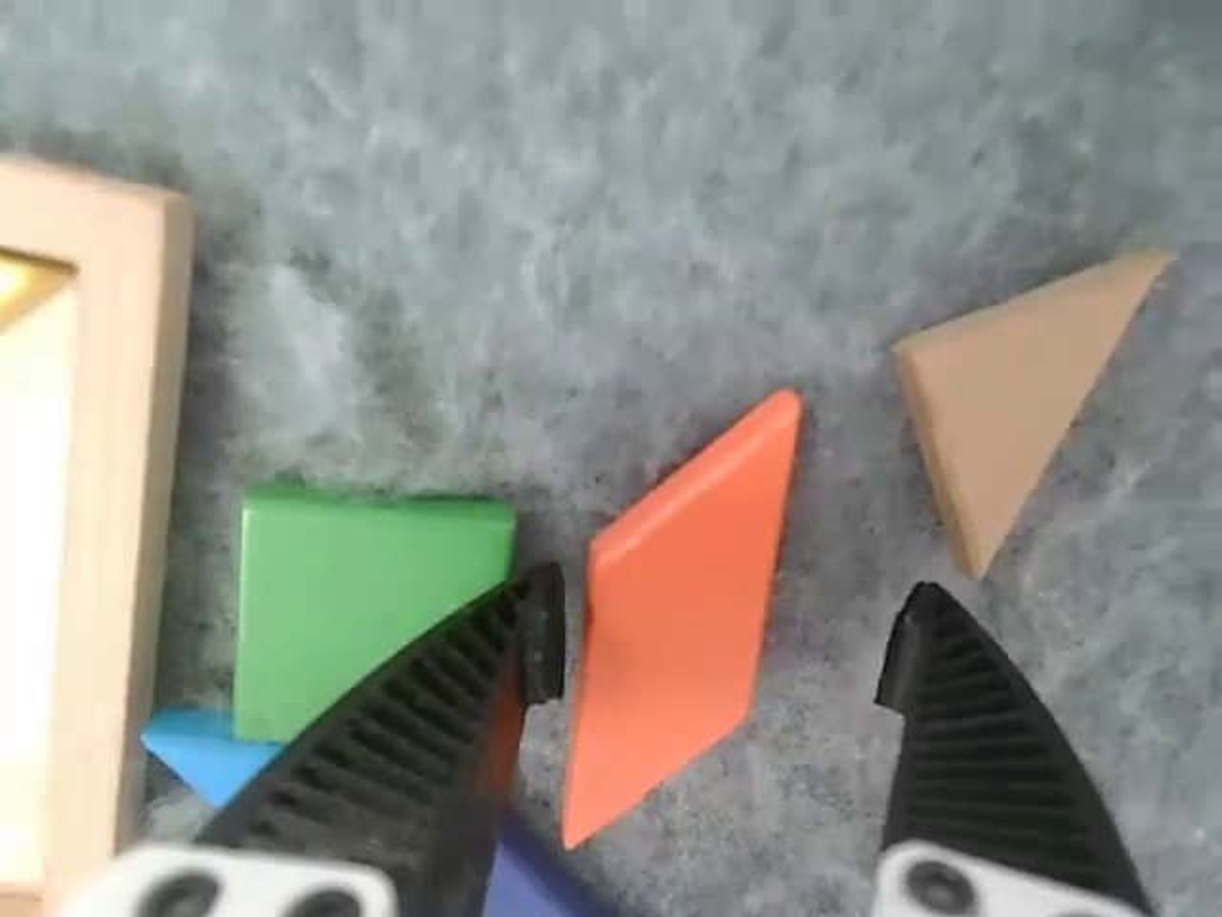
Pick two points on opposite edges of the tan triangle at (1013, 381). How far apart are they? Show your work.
Physical size ≈ 2.2 cm
Endpoints: (926, 329), (1076, 418)
Size in the image = √((1076 - 926)² + (418 - 329)²) = 174 px
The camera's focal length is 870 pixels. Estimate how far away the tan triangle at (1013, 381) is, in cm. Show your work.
Distance = focal length · physical size / size in the image = 870 · 2.2 / 174 = 11.0 cm
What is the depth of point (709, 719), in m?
0.12
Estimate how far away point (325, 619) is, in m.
0.12
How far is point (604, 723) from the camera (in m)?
0.12
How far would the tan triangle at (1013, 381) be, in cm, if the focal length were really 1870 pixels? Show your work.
Distance = focal length · physical size / size in the image = 1870 · 2.2 / 174 = 23.6 cm
